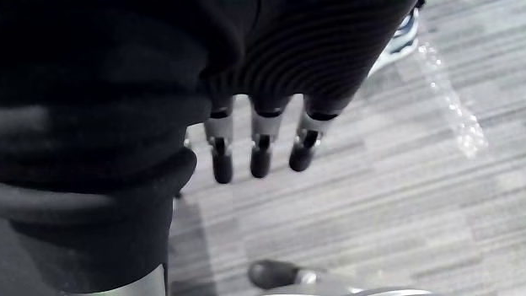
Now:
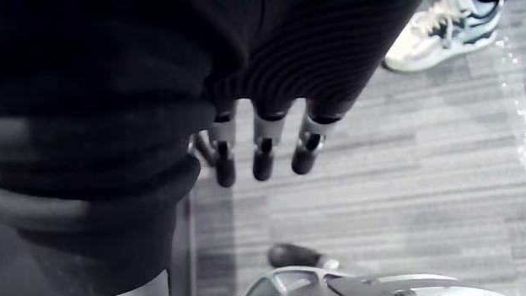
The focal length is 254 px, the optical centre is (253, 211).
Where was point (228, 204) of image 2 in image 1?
[200, 232]
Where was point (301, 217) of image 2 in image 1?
[273, 234]
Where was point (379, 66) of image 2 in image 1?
hidden
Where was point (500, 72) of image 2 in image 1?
[427, 74]
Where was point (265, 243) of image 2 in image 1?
[243, 265]
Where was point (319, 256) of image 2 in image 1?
[297, 270]
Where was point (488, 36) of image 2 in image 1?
[411, 44]
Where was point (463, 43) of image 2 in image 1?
[390, 53]
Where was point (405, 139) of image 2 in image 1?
[356, 146]
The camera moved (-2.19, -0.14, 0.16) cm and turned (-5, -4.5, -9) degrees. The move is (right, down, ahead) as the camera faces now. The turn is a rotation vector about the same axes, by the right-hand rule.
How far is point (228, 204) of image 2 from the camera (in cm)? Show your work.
In image 1: (200, 232)
Lens distortion: small
Without the rotation = (200, 232) rotated by (5, 4.5, 9) degrees = (220, 203)
Disparity in x = 220 - 228 = -8 px, too small to triangulate
Depth by eye: about 63.4 cm
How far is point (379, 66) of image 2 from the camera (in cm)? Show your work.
In image 1: hidden, so can't triangulate
Depth by eye: about 59.6 cm
